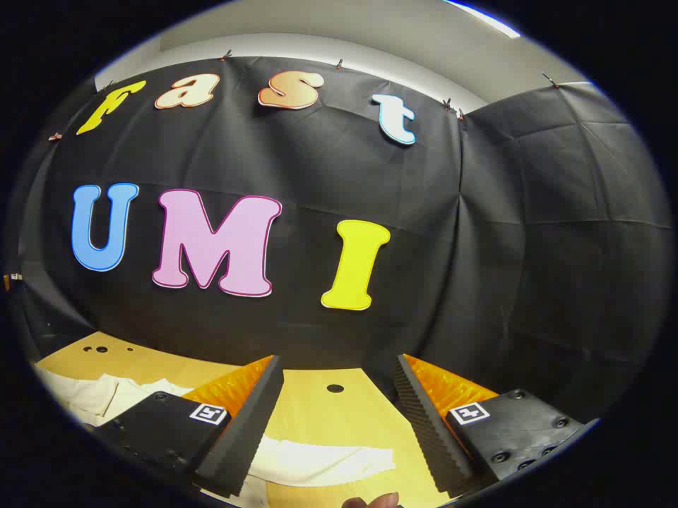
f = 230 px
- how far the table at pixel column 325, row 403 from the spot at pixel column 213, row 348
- 399mm
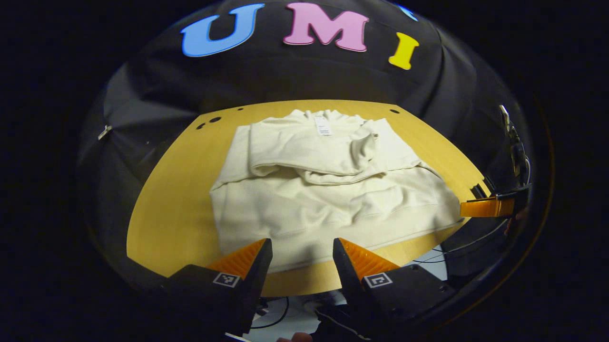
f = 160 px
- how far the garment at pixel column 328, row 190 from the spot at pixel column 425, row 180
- 214mm
